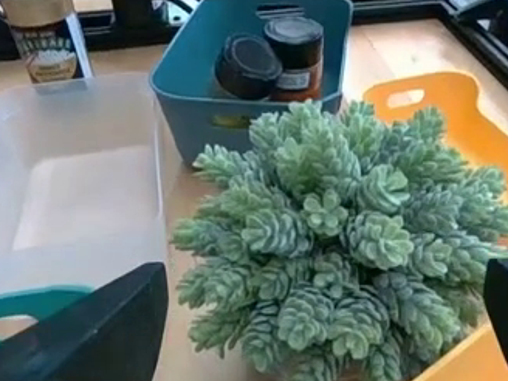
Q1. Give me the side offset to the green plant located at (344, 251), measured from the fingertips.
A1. Lining my fingers up with the green plant located at (344, 251) takes a sideways move of 1.8 centimeters right.

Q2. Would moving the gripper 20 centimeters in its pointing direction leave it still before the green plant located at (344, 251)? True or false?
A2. false

